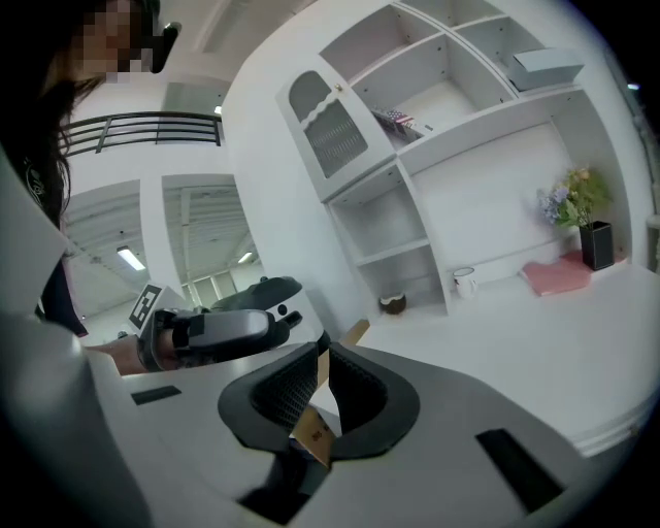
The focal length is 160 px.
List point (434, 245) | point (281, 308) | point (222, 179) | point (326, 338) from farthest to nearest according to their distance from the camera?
point (222, 179) > point (326, 338) > point (281, 308) > point (434, 245)

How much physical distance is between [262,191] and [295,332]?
1184 millimetres

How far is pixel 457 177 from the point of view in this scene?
451 mm

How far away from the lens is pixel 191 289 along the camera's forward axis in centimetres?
448.8

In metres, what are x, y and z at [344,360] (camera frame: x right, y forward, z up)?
(0.010, 0.084, -0.057)

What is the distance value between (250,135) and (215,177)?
2.028 ft

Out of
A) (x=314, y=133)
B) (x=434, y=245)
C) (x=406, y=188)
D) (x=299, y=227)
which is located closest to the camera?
(x=434, y=245)

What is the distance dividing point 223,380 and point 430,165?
0.762 metres

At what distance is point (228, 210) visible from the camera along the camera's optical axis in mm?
2534

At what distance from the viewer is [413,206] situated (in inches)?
23.02

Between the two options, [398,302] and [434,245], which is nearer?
[434,245]

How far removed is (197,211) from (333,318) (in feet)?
8.945

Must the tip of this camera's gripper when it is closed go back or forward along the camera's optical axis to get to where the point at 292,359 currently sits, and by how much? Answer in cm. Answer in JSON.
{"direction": "back", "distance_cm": 2.2}

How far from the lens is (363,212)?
72.6 cm

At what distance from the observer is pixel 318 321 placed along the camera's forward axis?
0.902m

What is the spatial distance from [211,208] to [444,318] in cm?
317.7

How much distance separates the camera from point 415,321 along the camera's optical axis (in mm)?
477

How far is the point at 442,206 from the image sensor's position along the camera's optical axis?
1.686 ft

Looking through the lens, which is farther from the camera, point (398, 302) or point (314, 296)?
point (314, 296)

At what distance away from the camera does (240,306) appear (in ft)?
2.125

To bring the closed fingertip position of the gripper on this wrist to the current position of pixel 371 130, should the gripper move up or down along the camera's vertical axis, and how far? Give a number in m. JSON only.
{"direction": "up", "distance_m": 0.452}

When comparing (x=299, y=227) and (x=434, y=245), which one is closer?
(x=434, y=245)

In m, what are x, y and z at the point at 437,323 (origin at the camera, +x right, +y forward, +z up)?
(0.337, 0.410, -0.181)

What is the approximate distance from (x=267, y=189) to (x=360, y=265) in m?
1.099

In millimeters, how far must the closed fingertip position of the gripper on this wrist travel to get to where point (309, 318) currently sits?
790

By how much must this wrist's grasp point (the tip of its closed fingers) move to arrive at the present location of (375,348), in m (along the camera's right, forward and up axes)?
(0.156, 0.342, -0.210)

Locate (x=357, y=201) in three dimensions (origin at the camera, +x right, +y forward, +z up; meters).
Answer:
(0.123, 0.636, 0.270)
